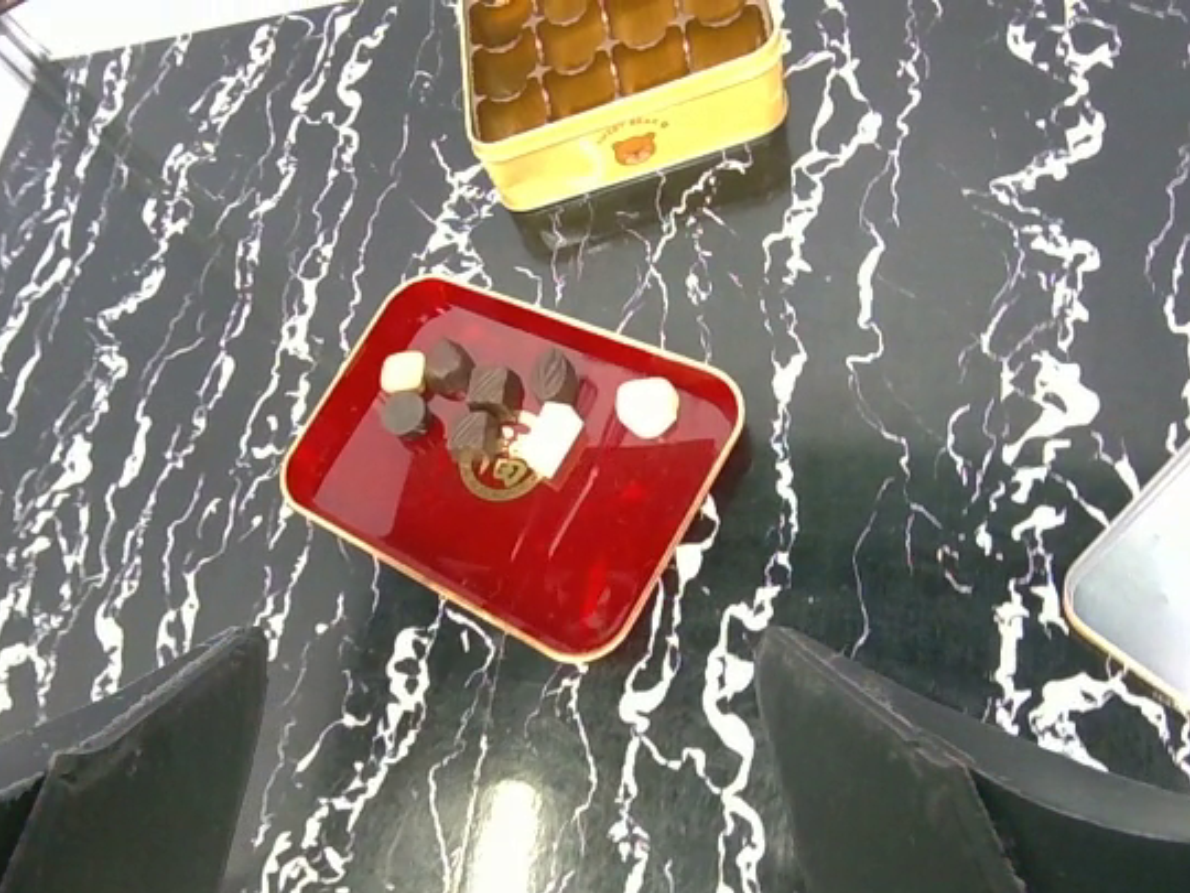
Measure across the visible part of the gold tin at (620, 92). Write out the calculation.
Physical size ≈ 18.1 cm
Edges: (468, 126), (781, 58)
Size in pixels = √((781 − 468)² + (126 − 58)²) = 320 px
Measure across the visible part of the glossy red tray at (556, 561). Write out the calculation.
Physical size ≈ 16.7 cm
Edges: (433, 587), (581, 324)
Size in pixels = √((581 − 433)² + (587 − 324)²) = 302 px
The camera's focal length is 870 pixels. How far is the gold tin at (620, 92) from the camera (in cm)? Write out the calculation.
Distance from the camera = focal length × physical size / size in pixels = 870 × 18.1 / 320 = 49.2 cm
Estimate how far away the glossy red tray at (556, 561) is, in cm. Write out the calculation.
Distance from the camera = focal length × physical size / size in pixels = 870 × 16.7 / 302 = 48.1 cm
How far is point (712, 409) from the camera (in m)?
0.45
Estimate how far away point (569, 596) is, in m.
0.45
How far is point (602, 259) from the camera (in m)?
0.51
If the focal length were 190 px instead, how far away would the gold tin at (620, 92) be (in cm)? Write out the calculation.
Distance from the camera = focal length × physical size / size in pixels = 190 × 18.1 / 320 = 10.7 cm
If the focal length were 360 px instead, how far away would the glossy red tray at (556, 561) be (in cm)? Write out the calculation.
Distance from the camera = focal length × physical size / size in pixels = 360 × 16.7 / 302 = 19.9 cm
